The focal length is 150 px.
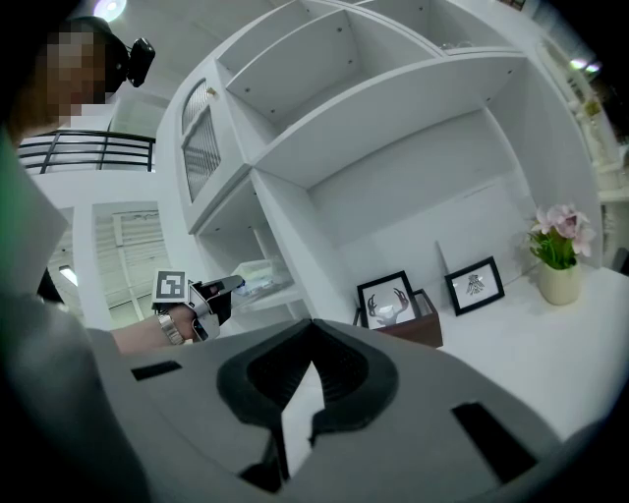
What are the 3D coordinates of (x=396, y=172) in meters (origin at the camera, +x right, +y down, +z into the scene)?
(0.229, -0.215, 0.360)

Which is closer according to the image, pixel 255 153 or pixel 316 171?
pixel 255 153

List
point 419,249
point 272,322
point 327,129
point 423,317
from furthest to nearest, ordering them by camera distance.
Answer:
point 272,322 > point 419,249 > point 423,317 > point 327,129

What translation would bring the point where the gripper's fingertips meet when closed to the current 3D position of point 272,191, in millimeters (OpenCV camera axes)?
(-75, -166, 166)

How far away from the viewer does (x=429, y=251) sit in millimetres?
356

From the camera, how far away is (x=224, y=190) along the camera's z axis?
274 millimetres

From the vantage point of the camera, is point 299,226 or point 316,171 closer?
point 299,226

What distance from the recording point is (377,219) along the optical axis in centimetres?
40.3

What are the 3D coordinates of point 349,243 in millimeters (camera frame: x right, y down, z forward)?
(105, -18, 446)

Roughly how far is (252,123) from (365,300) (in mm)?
589

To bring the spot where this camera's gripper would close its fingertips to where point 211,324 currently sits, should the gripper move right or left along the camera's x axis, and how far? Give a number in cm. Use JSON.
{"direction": "left", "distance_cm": 19.5}

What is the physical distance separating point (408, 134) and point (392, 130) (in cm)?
9.0

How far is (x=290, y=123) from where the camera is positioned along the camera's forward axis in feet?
1.421

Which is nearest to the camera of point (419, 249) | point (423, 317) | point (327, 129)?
point (327, 129)

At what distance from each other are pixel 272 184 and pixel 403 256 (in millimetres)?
388

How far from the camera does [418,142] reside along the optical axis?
0.317m

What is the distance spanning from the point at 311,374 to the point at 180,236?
48.24 inches

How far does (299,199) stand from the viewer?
37.3 centimetres

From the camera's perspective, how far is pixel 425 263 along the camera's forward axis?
36.5 centimetres

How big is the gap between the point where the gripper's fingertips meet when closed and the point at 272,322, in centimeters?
43.1

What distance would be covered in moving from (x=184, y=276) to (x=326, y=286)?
29.0 cm

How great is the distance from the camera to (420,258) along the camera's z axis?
0.370 metres

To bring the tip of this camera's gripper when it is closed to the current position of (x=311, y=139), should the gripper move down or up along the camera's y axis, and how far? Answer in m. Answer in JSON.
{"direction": "up", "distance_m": 0.256}

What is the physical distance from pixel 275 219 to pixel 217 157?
0.717 ft

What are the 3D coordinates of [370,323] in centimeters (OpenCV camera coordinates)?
(14.9, 20.3, 36.3)

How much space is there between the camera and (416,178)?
0.341 m

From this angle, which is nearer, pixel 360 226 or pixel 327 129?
pixel 327 129
